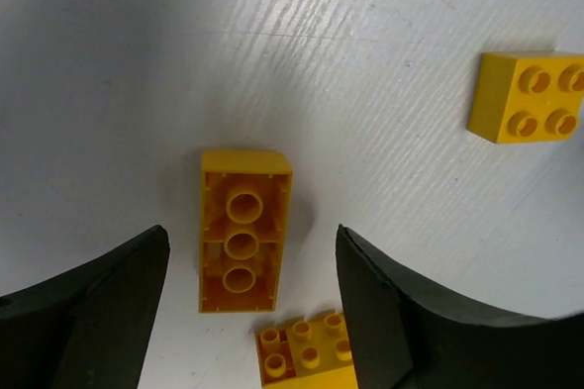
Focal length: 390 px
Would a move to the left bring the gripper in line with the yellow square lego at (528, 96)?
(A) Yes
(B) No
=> B
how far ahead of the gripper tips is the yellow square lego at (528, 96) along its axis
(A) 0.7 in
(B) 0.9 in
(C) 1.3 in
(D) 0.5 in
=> C
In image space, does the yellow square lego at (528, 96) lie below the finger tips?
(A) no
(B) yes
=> A
